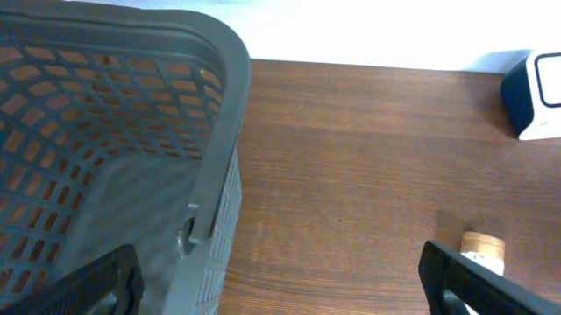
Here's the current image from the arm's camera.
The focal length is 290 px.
- What's the length of the vector from the spot at x=124, y=301 to the spot at x=51, y=28, in inches?
- about 10.5 inches
- Which of the spot at x=51, y=28 and the spot at x=255, y=158 is the camera farther from?
- the spot at x=255, y=158
- Please report the distance between the lens and the spot at x=124, y=301. (in inches)
- about 3.5 inches
- Estimate, in the real 3D scene, the distance from the spot at x=128, y=112 to the spot at x=495, y=163. (in inches)
- about 22.1 inches
- Checking: how far is the spot at x=495, y=163 from my camera right now, in inches?
- about 18.3 inches
- how far away is the spot at x=259, y=116 from the camera in this shot
(in inches)
- about 20.4 inches
